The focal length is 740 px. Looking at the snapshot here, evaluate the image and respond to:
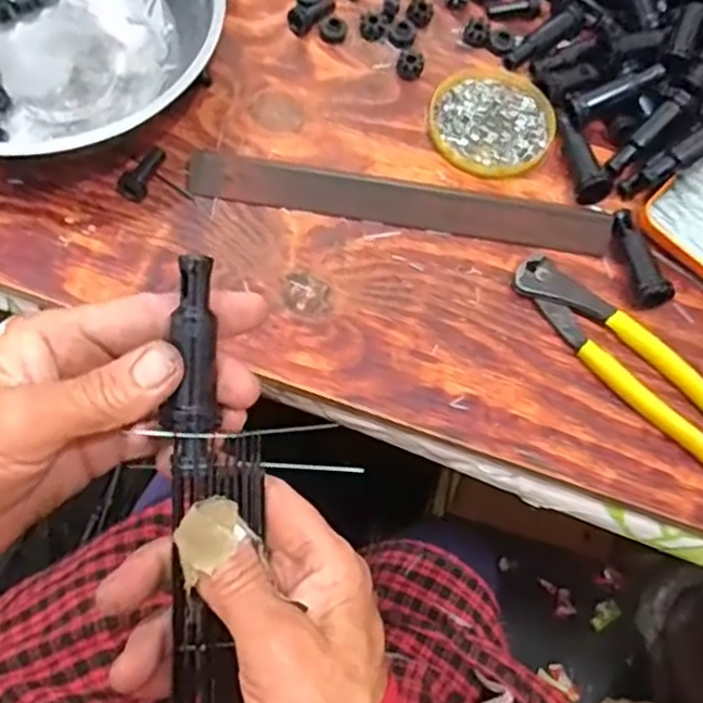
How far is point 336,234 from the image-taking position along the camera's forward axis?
0.47 metres

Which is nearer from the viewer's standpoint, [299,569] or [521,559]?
[299,569]

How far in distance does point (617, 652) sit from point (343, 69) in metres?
0.96

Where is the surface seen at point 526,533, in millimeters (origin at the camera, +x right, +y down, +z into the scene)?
(270, 280, 1138)

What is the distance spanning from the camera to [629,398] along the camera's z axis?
43.4cm

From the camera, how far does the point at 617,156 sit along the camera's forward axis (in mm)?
498

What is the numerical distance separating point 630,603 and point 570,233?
839 mm

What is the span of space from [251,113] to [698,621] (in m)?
1.02

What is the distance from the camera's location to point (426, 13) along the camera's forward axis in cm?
53.9

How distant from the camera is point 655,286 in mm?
447

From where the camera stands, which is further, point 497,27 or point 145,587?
point 497,27

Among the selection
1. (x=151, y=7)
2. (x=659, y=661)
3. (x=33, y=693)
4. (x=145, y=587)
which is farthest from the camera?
(x=659, y=661)

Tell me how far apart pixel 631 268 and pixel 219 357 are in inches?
11.64

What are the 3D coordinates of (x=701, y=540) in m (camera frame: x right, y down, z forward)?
(0.202, 0.109, 0.427)

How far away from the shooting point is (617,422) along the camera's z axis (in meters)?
0.43

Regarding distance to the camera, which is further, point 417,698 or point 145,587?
point 417,698

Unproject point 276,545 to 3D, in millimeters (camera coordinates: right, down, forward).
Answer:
(-29, 75, 285)

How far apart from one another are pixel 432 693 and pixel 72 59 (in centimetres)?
50.4

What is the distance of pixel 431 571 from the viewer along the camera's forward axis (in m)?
0.60

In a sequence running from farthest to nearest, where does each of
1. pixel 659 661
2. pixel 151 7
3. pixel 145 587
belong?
1. pixel 659 661
2. pixel 151 7
3. pixel 145 587

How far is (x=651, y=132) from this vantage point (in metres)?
0.49

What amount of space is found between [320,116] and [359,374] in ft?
0.62

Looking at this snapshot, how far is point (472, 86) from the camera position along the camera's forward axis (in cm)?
51.9
